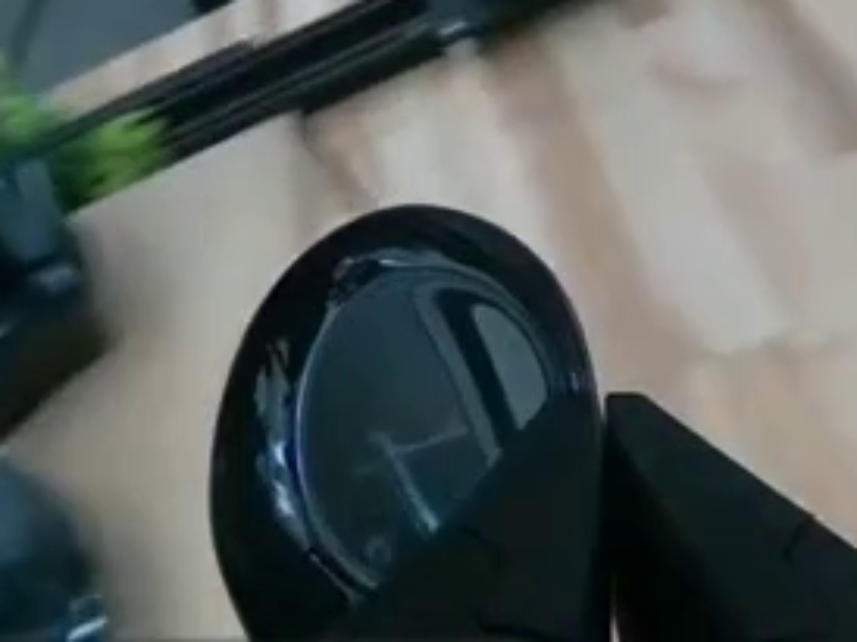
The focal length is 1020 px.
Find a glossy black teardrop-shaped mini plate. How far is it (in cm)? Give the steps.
Location: (417, 342)
Endpoints: (213, 533), (529, 252)
Apparent size = √((529 − 213)² + (533 − 252)²) = 423 px
True size ≈ 5.2 cm
Depth = focal length × true size / apparent size = 1020 × 5.2 / 423 = 12.5 cm
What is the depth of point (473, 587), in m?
0.065
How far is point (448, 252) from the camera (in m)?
0.129
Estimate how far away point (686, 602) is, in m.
0.073
